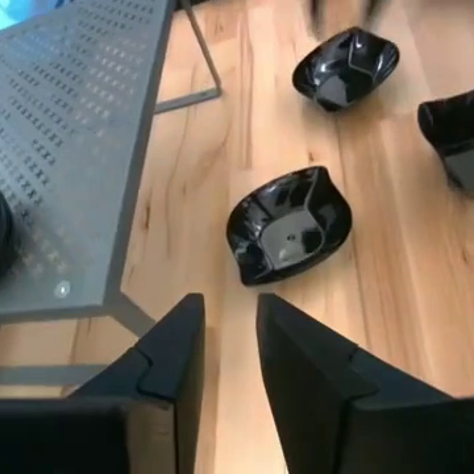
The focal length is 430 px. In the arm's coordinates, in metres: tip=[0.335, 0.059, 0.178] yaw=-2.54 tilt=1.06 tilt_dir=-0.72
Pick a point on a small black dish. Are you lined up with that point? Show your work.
Small black dish: pixel (289, 225)
Spot straight below the gripper: (347, 453)
Offset right in the image ≈ -0.006 m
Offset up in the image ≈ 0.155 m
Image right, in the arm's axes = (cos(yaw), sin(yaw)) = (cos(-2.54), sin(-2.54)) = (-0.824, -0.566)
Image up, in the arm's axes = (-sin(yaw), cos(yaw)) = (0.566, -0.824)
Move = offset right × image right + offset up × image up = -0.006 × (-0.824, -0.566) + 0.155 × (0.566, -0.824) = (0.093, -0.124) m
Goal = tip + move = (0.335, 0.059) + (0.093, -0.124) = (0.428, -0.065) m
Distance to move = √(0.093² + (-0.124)²) = 0.155 m
Lined up (within 0.02 m)? 0.155 ≥ 0.02, so no
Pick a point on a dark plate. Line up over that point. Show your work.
Dark plate: pixel (344, 70)
Spot straight below the gripper: (347, 453)
Offset right in the image ≈ 0.068 m
Offset up in the image ≈ 0.301 m
Image right, in the arm's axes = (cos(yaw), sin(yaw)) = (cos(-2.54), sin(-2.54)) = (-0.824, -0.566)
Image up, in the arm's axes = (-sin(yaw), cos(yaw)) = (0.566, -0.824)
Move = offset right × image right + offset up × image up = 0.068 × (-0.824, -0.566) + 0.301 × (0.566, -0.824) = (0.114, -0.287) m
Goal = tip + move = (0.335, 0.059) + (0.114, -0.287) = (0.449, -0.228) m
Distance to move = √(0.114² + (-0.287)²) = 0.309 m
Lined up before moving (within 0.02 m)? 0.309 ≥ 0.02, so no
